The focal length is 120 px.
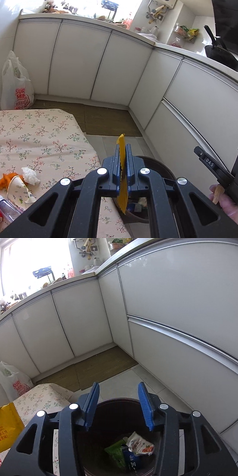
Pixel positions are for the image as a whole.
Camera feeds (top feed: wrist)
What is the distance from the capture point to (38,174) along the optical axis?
0.262m

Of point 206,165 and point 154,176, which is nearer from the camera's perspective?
point 154,176

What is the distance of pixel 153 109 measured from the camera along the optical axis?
866 millimetres

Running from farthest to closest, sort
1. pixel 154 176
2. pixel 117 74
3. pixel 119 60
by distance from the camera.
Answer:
1. pixel 117 74
2. pixel 119 60
3. pixel 154 176

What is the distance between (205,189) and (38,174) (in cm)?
70.8

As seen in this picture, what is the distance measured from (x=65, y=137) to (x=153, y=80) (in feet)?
2.531

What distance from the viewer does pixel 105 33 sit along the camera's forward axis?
28.73 inches

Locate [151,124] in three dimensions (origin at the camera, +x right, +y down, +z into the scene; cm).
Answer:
(24.4, 4.0, 87.6)

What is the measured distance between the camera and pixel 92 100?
3.571 ft

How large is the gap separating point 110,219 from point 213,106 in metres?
0.618

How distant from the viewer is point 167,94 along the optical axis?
738 mm

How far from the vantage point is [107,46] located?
31.70 inches

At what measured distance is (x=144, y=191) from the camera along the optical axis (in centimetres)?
6.4

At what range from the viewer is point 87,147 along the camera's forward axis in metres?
0.425

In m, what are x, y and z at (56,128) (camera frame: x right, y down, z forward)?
(-0.255, 0.039, 0.434)

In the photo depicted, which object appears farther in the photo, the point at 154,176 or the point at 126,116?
the point at 126,116

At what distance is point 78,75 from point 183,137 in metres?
0.891
